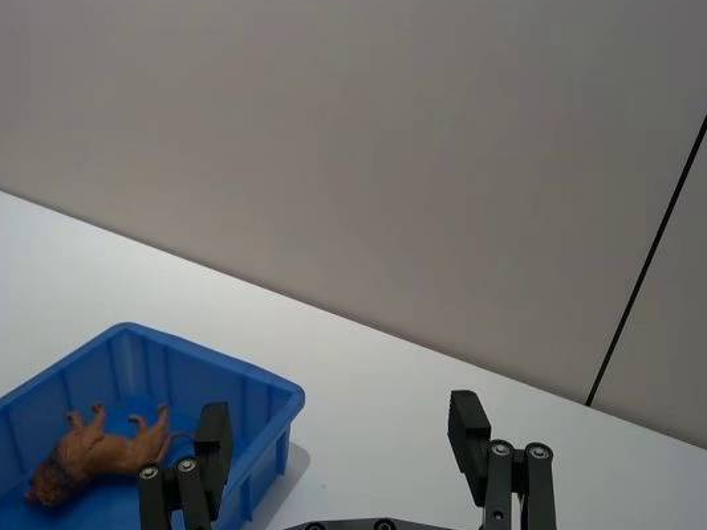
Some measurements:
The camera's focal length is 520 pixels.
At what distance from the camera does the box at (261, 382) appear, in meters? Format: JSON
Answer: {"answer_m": 0.384}
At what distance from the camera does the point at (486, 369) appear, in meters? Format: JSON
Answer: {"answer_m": 0.550}
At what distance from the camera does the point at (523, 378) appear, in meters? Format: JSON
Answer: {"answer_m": 0.535}
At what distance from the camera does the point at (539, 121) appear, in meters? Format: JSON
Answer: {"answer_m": 0.443}
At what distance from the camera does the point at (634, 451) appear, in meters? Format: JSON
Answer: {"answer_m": 0.459}
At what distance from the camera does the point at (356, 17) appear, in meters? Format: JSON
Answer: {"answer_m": 0.479}
